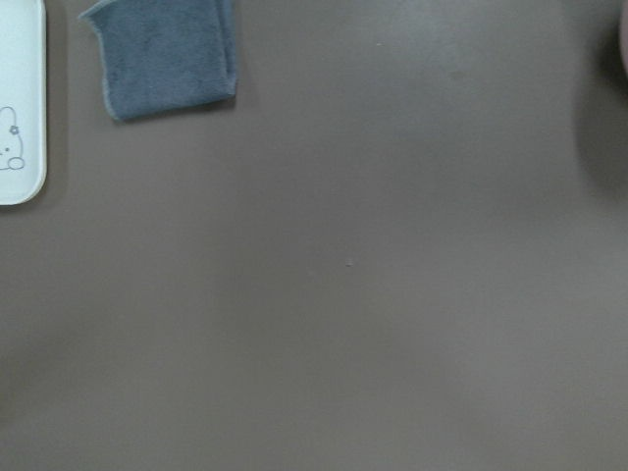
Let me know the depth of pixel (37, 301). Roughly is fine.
~444 millimetres.

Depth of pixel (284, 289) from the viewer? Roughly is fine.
~410 millimetres.

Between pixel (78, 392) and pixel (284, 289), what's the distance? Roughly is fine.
~225 millimetres.

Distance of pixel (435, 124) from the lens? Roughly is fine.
~396 millimetres.

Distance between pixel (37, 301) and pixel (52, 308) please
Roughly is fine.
~17 millimetres.

